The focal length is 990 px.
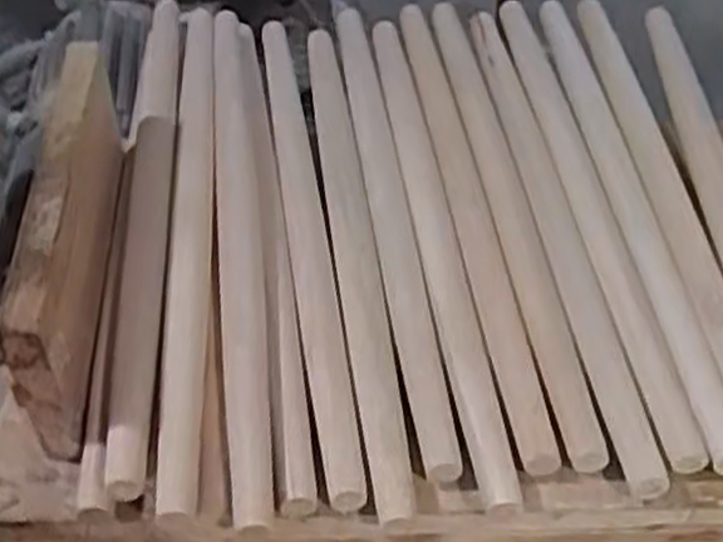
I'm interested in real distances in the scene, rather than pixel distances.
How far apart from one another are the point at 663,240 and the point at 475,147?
0.130 metres

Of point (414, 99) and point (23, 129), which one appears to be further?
point (23, 129)

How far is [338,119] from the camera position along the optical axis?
673 millimetres

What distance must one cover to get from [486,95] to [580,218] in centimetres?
10.8

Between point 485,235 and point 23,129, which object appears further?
point 23,129

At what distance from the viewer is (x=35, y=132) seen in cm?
81.2

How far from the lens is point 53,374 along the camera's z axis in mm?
455

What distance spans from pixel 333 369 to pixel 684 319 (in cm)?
20.0

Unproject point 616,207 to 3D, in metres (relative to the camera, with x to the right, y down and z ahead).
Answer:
(0.153, -0.038, 0.604)

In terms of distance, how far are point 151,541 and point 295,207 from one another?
0.219 meters

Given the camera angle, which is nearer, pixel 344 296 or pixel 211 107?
pixel 344 296

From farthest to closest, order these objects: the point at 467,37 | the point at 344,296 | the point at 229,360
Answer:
1. the point at 467,37
2. the point at 344,296
3. the point at 229,360

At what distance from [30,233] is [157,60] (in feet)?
0.796

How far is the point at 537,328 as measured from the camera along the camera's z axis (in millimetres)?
593

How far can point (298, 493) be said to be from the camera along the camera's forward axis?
1.566ft

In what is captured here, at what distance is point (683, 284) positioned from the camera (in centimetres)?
55.7

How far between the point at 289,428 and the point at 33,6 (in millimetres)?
1020

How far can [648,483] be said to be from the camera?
1.589ft

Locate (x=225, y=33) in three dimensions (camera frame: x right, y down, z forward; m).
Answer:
(-0.097, -0.170, 0.704)

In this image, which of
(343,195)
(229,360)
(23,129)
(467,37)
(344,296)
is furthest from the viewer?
(23,129)

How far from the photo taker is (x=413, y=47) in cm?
70.5

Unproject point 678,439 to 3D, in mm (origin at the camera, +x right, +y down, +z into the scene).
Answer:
(167, 89, 532)

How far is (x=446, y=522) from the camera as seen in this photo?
0.499 m
